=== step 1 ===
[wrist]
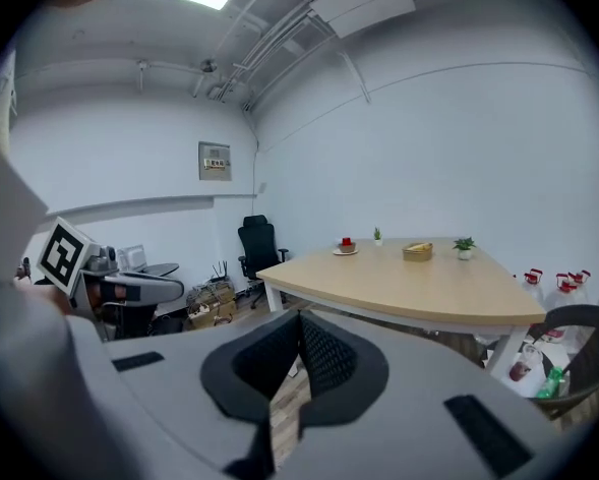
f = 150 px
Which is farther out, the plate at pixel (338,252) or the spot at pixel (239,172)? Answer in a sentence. Between the plate at pixel (338,252) and the spot at pixel (239,172), the object deeper in the scene is the spot at pixel (239,172).
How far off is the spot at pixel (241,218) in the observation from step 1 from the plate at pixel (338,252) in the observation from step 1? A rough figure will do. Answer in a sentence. The segment joining the plate at pixel (338,252) in the observation from step 1 and the spot at pixel (241,218) in the observation from step 1 has a length of 1.7 meters.
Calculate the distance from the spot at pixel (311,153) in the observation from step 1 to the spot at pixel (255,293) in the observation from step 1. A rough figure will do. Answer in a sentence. From the spot at pixel (311,153) in the observation from step 1 to the spot at pixel (255,293) in the observation from step 1 it is 2.0 meters.
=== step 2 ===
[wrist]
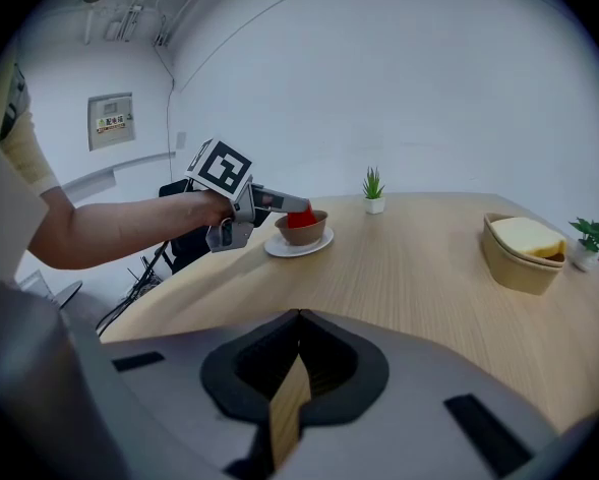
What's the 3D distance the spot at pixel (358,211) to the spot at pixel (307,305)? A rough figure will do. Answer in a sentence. A straight line from the spot at pixel (358,211) to the spot at pixel (307,305) would be 0.4 meters long.
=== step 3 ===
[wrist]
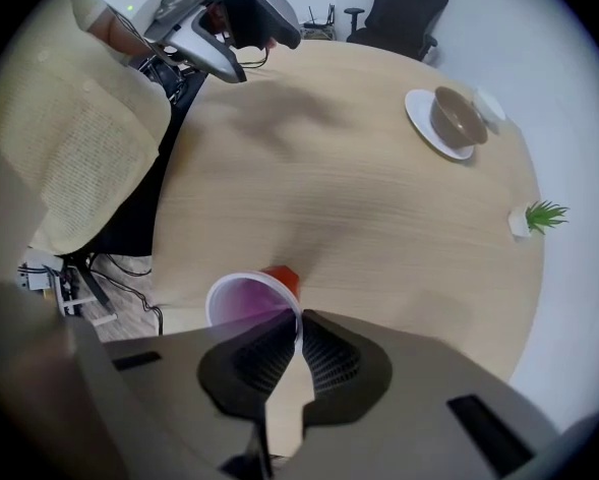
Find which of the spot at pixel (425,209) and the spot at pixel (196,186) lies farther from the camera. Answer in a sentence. Of the spot at pixel (425,209) and the spot at pixel (196,186), the more remote from the camera is the spot at pixel (196,186).
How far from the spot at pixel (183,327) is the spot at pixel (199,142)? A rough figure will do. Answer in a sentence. The estimated distance from the spot at pixel (183,327) to the spot at pixel (199,142) is 0.3 meters.
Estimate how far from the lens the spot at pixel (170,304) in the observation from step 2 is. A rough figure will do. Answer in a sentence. The spot at pixel (170,304) in the observation from step 2 is at a depth of 0.2 meters.
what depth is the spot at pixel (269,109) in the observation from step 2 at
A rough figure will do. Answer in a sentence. Measured from the camera, the spot at pixel (269,109) in the observation from step 2 is 0.8 meters away.
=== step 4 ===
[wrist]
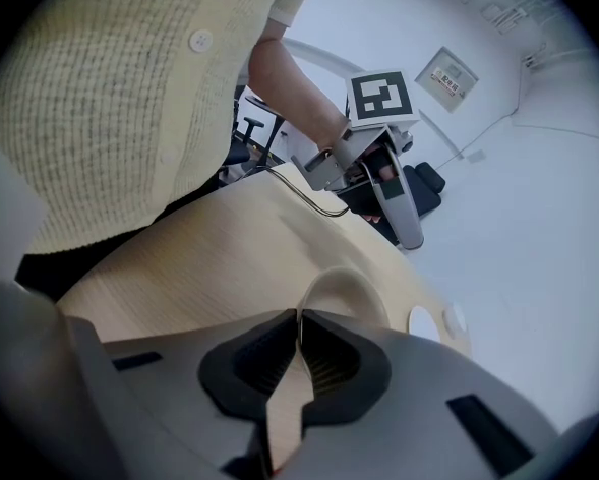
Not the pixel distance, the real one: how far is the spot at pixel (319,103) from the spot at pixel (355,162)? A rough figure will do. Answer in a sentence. A string stretched from the spot at pixel (319,103) to the spot at pixel (355,162) would measure 0.1 meters.
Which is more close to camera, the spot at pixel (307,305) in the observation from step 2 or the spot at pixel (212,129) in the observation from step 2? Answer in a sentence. Between the spot at pixel (307,305) in the observation from step 2 and the spot at pixel (212,129) in the observation from step 2, the lens is nearest to the spot at pixel (307,305) in the observation from step 2.
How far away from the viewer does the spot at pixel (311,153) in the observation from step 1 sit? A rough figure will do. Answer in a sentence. The picture puts the spot at pixel (311,153) in the observation from step 1 at a depth of 1.6 meters.
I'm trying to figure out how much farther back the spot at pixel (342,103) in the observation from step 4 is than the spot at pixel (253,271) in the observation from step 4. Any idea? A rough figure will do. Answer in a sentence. From the viewpoint, the spot at pixel (342,103) in the observation from step 4 is farther than the spot at pixel (253,271) in the observation from step 4 by approximately 1.1 meters.
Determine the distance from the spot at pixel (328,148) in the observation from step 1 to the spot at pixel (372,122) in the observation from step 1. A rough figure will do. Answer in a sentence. In the real scene, the spot at pixel (328,148) in the observation from step 1 and the spot at pixel (372,122) in the observation from step 1 are separated by 0.5 meters, point to point.
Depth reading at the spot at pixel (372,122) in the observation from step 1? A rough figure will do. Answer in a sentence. The range from the camera to the spot at pixel (372,122) in the observation from step 1 is 1.1 meters.
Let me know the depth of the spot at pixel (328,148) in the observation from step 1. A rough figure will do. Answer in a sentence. The spot at pixel (328,148) in the observation from step 1 has a depth from the camera of 1.5 meters.
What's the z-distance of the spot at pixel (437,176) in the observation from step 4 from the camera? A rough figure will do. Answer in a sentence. From the lens, the spot at pixel (437,176) in the observation from step 4 is about 1.1 meters away.
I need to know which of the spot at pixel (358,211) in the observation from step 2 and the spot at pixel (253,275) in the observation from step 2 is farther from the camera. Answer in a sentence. Checking the spot at pixel (358,211) in the observation from step 2 against the spot at pixel (253,275) in the observation from step 2, the farther from the camera turns out to be the spot at pixel (358,211) in the observation from step 2.
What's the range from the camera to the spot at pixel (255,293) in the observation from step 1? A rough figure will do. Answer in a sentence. The spot at pixel (255,293) in the observation from step 1 appears at a camera distance of 2.1 meters.
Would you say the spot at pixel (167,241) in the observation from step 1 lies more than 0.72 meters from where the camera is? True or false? True.
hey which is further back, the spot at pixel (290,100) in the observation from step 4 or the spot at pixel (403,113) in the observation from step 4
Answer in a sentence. Comparing how far the spot at pixel (290,100) in the observation from step 4 and the spot at pixel (403,113) in the observation from step 4 are from the camera, the farther is the spot at pixel (290,100) in the observation from step 4.
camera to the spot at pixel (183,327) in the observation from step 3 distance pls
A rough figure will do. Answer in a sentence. The spot at pixel (183,327) in the observation from step 3 has a depth from the camera of 0.2 meters.
